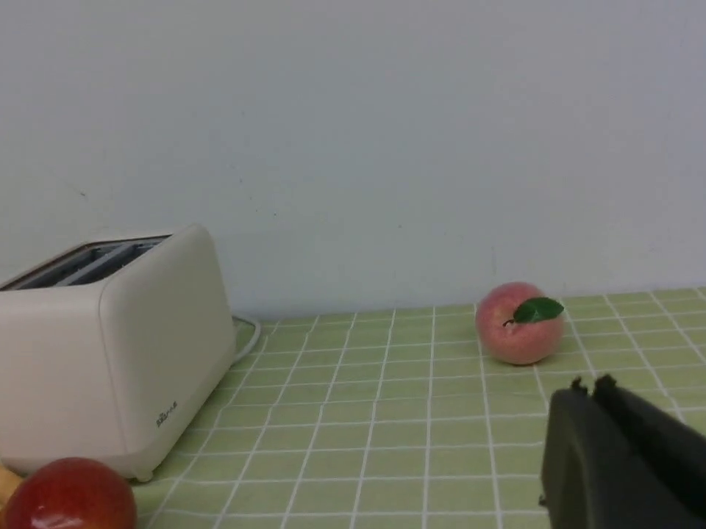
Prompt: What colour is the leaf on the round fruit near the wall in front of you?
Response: The leaf is green.

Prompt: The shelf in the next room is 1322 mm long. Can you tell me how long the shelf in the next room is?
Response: The shelf in the next room is 1322 mm long.

Prompt: camera to the bread machine at (101,353) distance pls
Answer in a sentence.
Response: In camera coordinates, the bread machine at (101,353) has a depth of 47.4 cm.

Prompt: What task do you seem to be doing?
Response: I seem to be reaching towards objects on a surface, perhaps to pick up a piece of fruit.

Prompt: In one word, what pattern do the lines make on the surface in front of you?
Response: Grid

